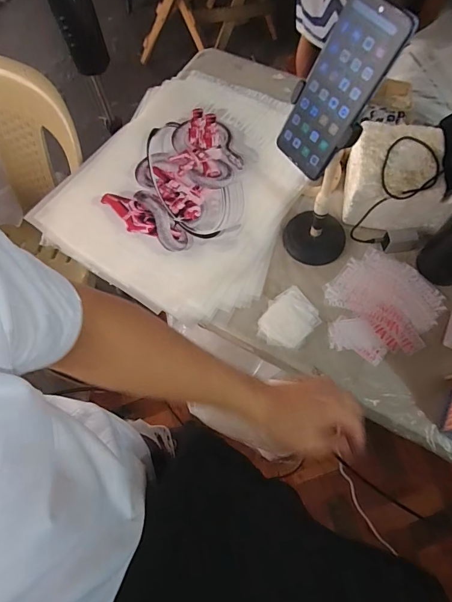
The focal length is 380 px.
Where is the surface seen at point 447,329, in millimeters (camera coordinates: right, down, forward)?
(359, 46, 601)

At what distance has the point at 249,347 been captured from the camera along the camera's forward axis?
2.026 ft

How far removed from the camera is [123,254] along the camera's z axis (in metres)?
0.662

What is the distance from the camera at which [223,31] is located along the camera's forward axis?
6.578 ft

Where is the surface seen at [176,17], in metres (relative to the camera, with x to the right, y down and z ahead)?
(-0.239, -1.374, 1.858)

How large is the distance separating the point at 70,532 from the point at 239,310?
42.6 centimetres

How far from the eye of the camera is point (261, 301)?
0.638 metres

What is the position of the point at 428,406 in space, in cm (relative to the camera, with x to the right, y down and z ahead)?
(30.3, 15.7, 55.4)

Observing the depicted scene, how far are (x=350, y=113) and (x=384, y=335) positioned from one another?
35.2cm

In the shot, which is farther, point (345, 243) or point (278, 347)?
point (345, 243)

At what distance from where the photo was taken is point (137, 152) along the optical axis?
0.757 meters

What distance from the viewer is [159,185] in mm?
729

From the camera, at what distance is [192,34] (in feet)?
6.225

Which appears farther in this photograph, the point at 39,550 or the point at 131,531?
the point at 131,531

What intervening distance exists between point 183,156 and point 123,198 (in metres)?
0.147

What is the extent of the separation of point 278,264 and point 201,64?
0.562 m

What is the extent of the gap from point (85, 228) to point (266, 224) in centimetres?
32.7

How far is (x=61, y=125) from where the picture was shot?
0.844m

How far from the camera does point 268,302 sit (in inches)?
24.96

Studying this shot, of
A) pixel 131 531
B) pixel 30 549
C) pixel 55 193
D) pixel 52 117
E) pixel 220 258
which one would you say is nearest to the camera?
pixel 30 549

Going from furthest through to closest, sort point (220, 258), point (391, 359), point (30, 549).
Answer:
point (220, 258)
point (391, 359)
point (30, 549)

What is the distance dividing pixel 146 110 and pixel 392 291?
0.622 meters
